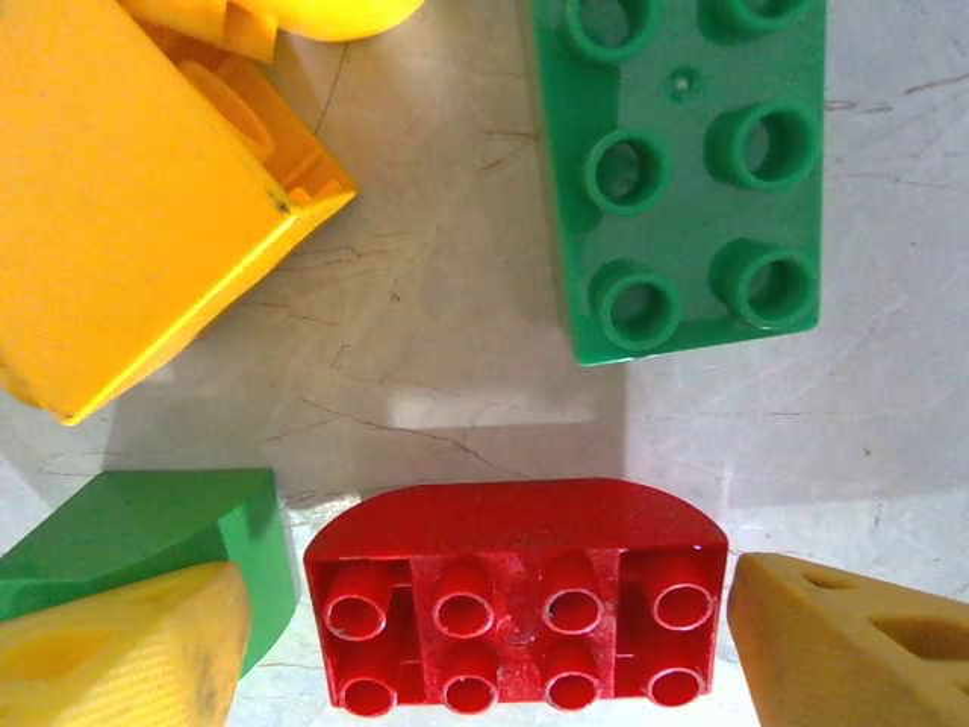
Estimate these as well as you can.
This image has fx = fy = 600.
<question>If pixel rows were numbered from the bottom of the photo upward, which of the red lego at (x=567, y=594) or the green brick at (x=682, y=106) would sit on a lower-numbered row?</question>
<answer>the red lego</answer>
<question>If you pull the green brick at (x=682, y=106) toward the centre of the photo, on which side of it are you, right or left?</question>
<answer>left</answer>
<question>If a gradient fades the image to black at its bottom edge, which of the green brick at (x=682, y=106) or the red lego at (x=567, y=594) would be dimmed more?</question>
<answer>the red lego</answer>
